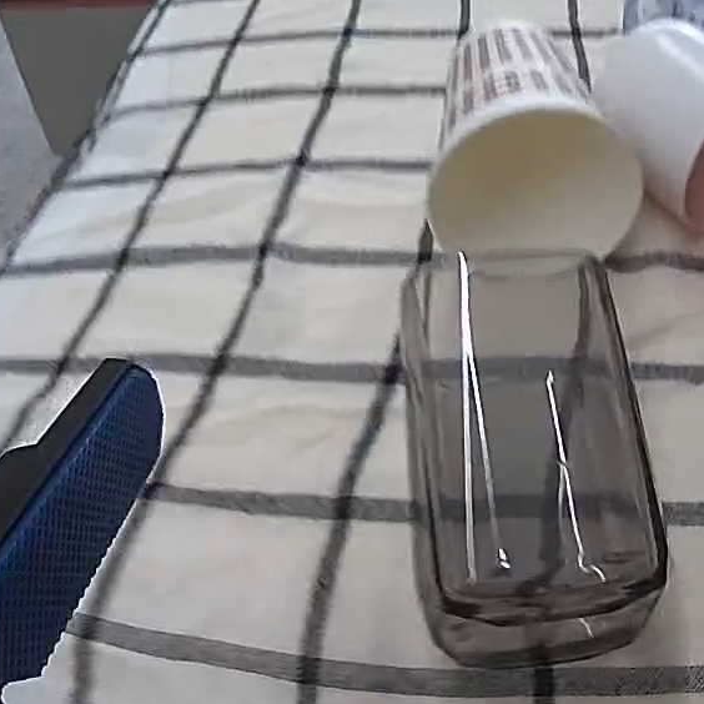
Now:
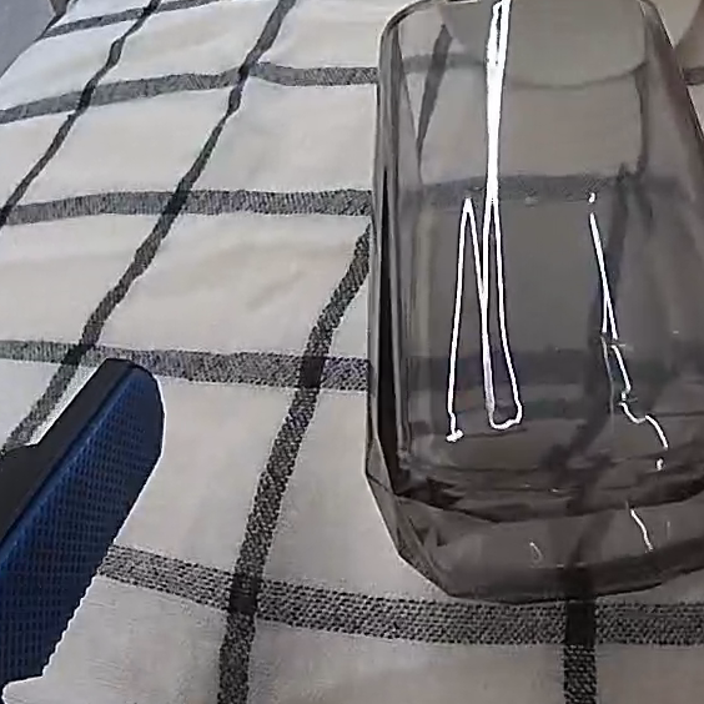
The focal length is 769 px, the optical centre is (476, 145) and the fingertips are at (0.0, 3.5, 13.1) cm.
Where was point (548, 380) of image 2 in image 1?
[519, 515]
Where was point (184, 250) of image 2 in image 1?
[231, 408]
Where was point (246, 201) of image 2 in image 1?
[278, 368]
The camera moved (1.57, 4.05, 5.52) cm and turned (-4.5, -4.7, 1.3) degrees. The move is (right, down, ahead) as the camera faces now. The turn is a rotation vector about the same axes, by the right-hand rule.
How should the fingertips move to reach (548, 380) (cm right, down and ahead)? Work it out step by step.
Match in image 1: (519, 515)
Lens distortion: too large to triangulate
Estimated depth ≈ 8.8 cm
Right of the camera = (x − centre x) × depth ÷ focal length = (548 − 476) × 8.8 ÷ 769 = 0.8 cm
Down from the camera = (y − centre y) × depth ÷ focal length = (380 − 145) × 8.8 ÷ 769 = 2.7 cm
Offset = (right, down, depth) − fingertips = (0.8, 2.7, 8.8) − (0.0, 3.5, 13.1) = (0.8, -0.8, -4.3) cm
Is that point where the fingertips would close? maybe
